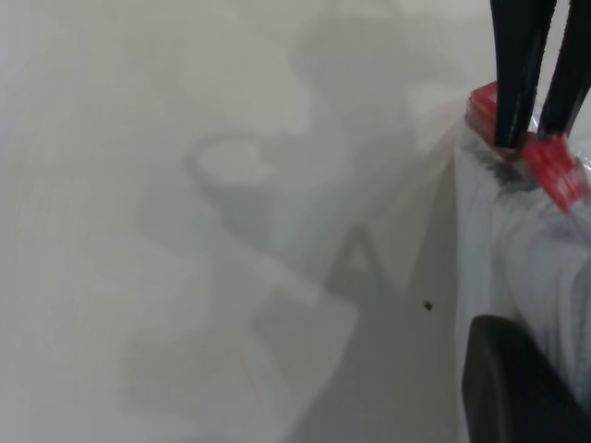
How far is pixel column 174, row 61 away from pixel column 239, row 415 in centimeters?
23.3 cm
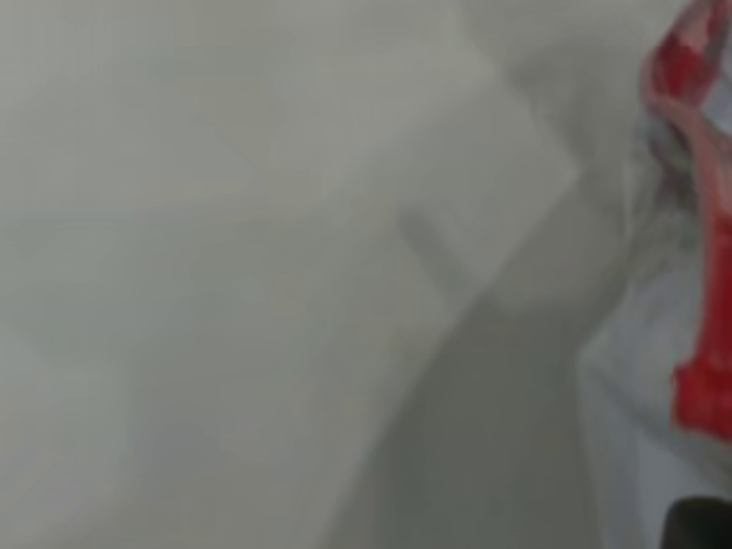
How far is pixel column 15, row 520 away from pixel column 411, row 268 in centimeters?
11.5 cm
